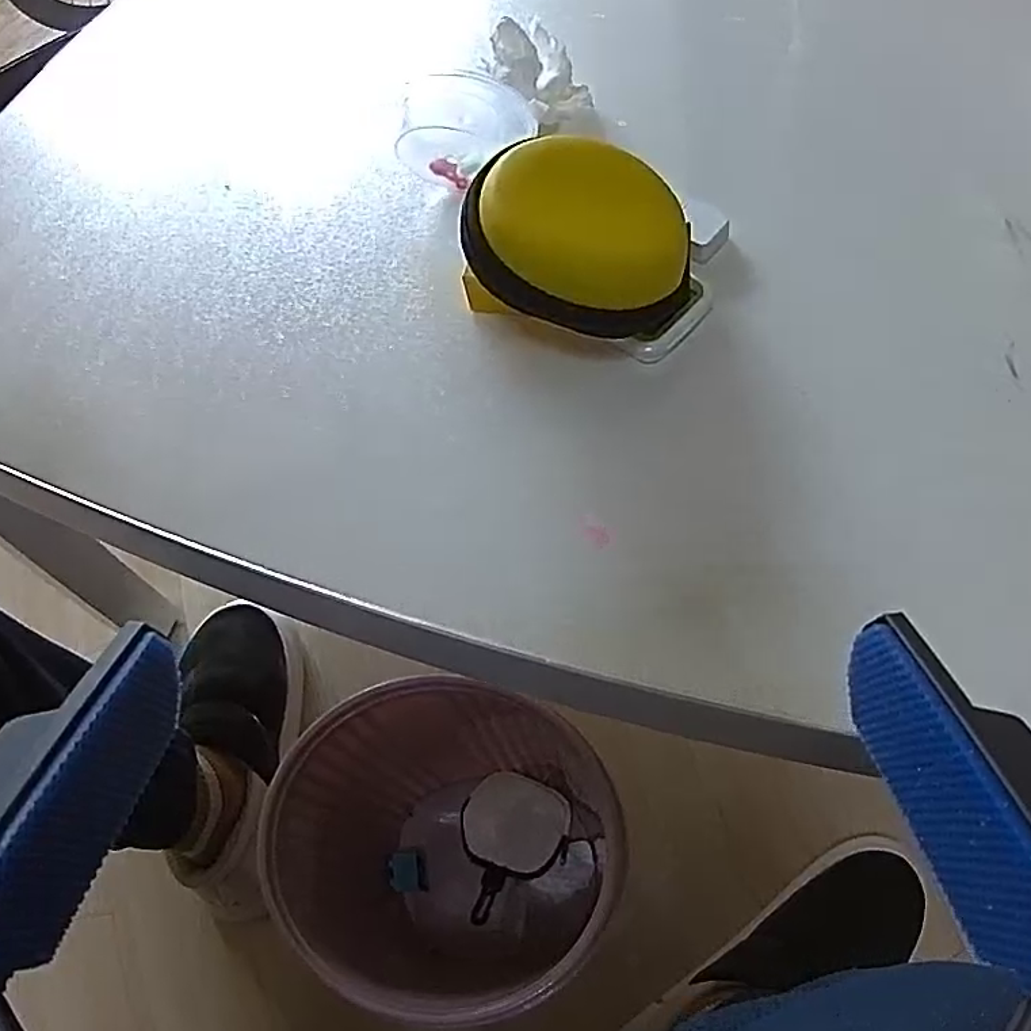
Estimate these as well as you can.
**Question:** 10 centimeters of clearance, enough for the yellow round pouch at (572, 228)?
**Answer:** Yes

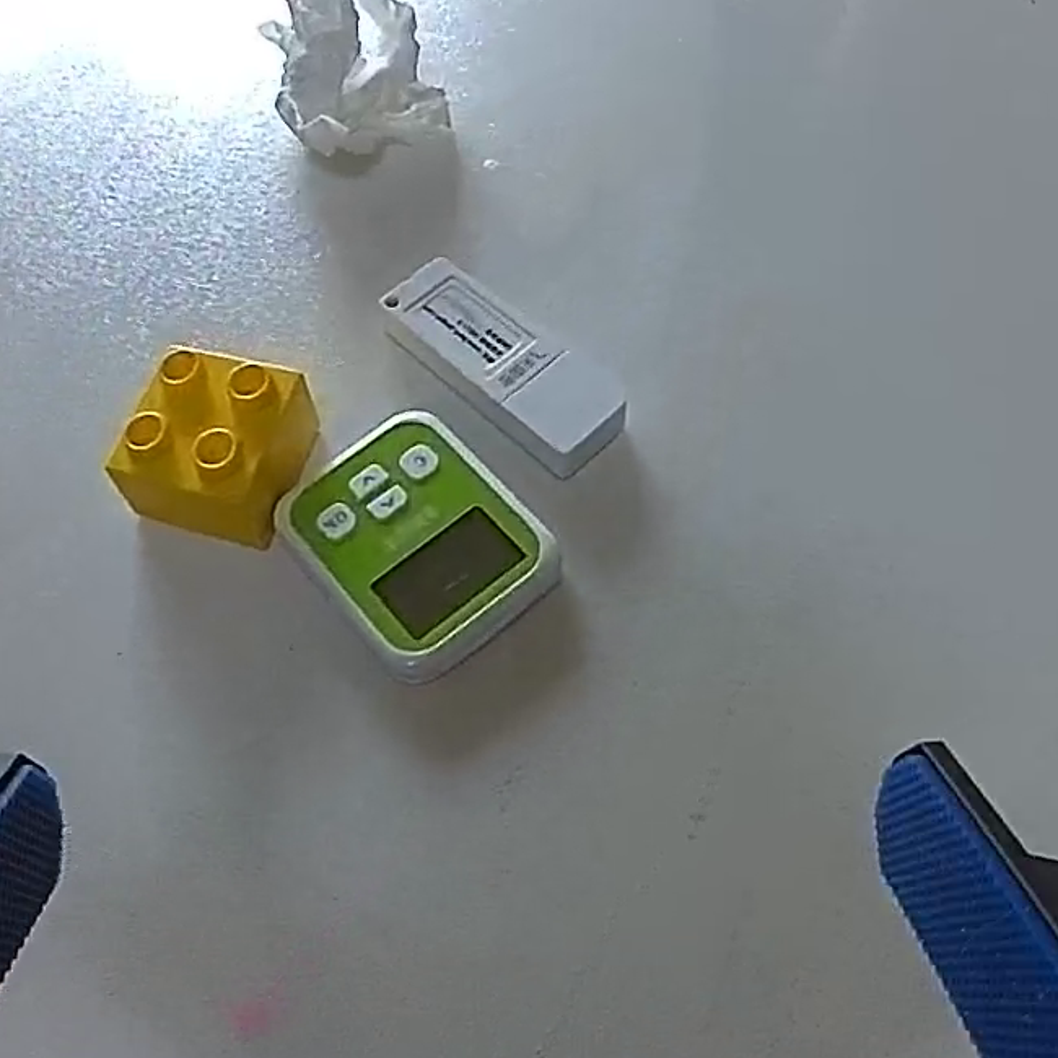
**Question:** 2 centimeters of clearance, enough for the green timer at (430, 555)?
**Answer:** No

